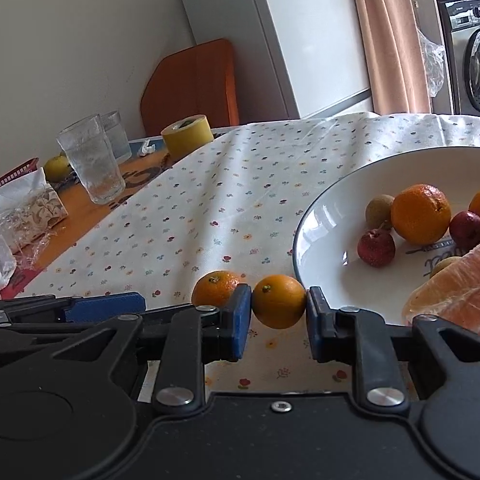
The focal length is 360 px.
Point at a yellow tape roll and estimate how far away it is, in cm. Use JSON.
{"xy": [186, 135], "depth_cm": 54.0}
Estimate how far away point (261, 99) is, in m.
1.110
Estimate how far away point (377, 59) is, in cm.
111.4
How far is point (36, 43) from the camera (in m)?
0.946
